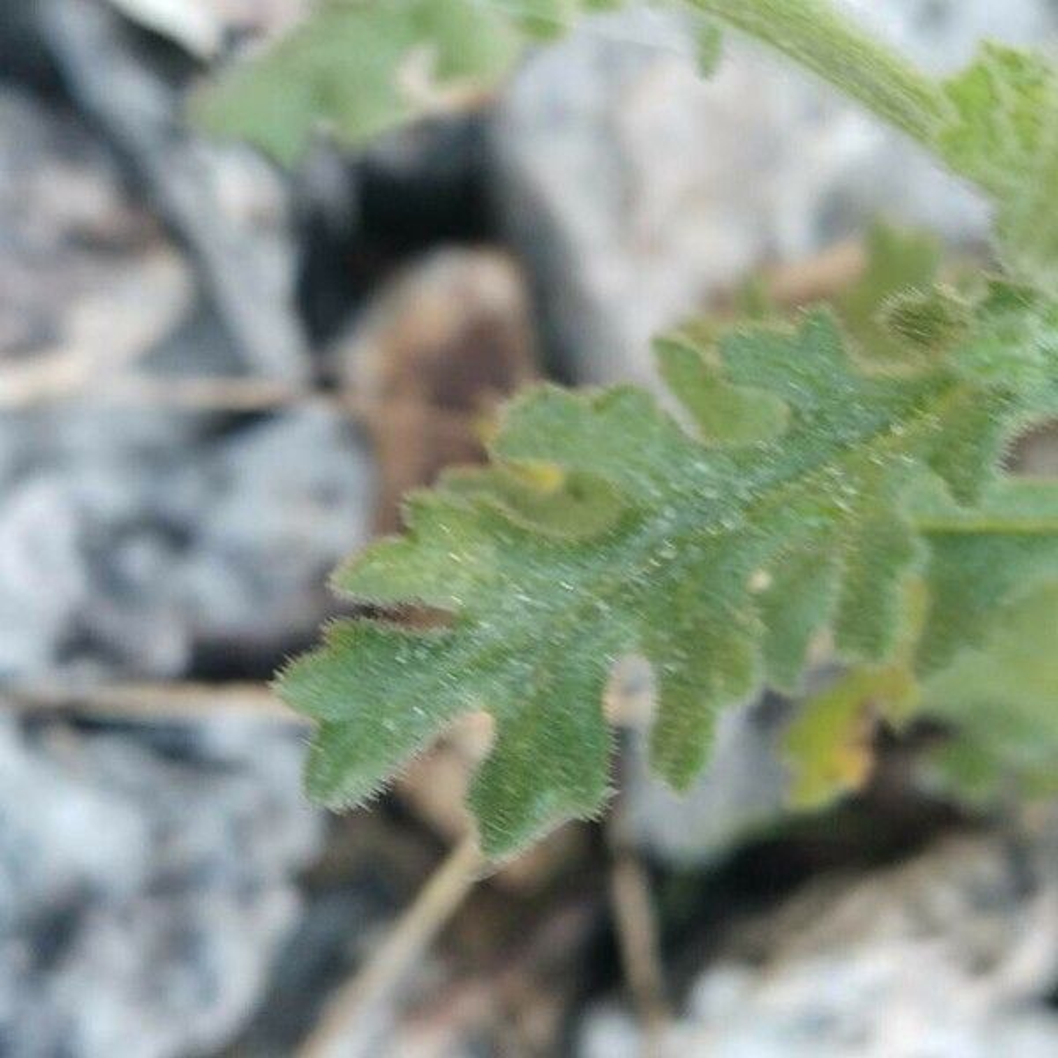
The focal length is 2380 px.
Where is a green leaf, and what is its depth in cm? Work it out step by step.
Location: (640, 566)
Endpoints: (312, 762), (990, 376)
Apparent size = sqrt((990 - 312)^2 + (762 - 376)^2) = 780 px
Actual size ≈ 4.0 cm
Depth = focal length * actual size / apparent size = 2380 * 4.0 / 780 = 12.2 cm
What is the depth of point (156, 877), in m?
0.164
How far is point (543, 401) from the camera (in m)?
0.124
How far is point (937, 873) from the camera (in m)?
0.177
